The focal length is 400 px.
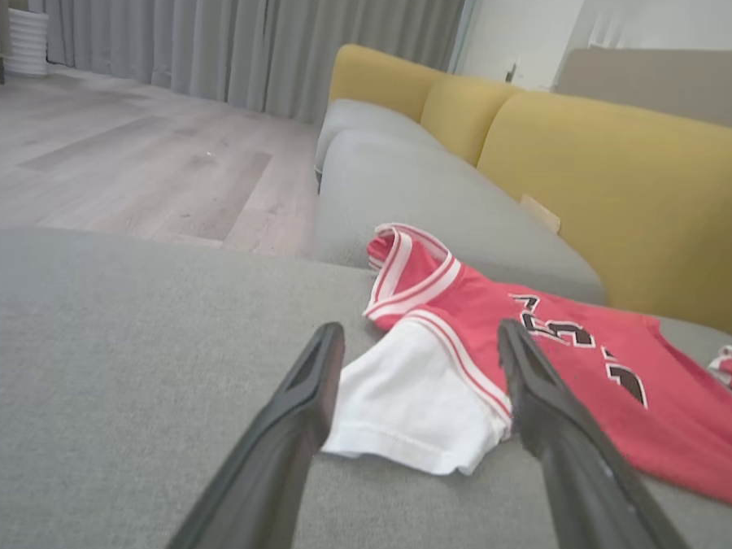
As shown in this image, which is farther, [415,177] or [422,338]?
[415,177]

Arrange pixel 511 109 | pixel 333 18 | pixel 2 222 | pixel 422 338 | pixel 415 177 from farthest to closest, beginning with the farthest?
pixel 333 18 > pixel 511 109 > pixel 2 222 > pixel 415 177 > pixel 422 338

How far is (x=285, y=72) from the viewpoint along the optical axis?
3.497 m

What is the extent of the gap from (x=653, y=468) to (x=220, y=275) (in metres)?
0.392

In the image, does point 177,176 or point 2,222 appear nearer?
point 2,222

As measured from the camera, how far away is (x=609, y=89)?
138.7 centimetres

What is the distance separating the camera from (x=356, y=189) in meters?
0.870

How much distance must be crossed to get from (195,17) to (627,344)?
386.2cm

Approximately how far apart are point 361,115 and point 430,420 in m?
2.044

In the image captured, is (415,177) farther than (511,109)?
No

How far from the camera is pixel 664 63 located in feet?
3.742

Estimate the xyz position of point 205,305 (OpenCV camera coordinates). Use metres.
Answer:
(-0.129, 0.026, 0.339)

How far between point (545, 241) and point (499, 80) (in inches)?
76.35

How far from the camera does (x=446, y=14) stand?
11.028ft

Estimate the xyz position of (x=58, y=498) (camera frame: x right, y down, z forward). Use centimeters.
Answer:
(-14.1, 10.3, 18.8)

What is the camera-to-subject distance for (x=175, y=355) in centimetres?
28.0

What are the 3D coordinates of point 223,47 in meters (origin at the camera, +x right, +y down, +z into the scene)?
(-1.117, -1.793, 3.367)

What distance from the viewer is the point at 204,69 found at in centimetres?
343.0

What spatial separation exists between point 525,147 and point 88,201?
1.411 meters

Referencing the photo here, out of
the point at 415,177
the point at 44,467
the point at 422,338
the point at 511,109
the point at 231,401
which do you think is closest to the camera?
the point at 44,467

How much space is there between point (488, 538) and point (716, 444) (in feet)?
0.757

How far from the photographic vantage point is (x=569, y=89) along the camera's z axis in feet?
5.408

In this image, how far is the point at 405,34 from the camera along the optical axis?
11.197ft
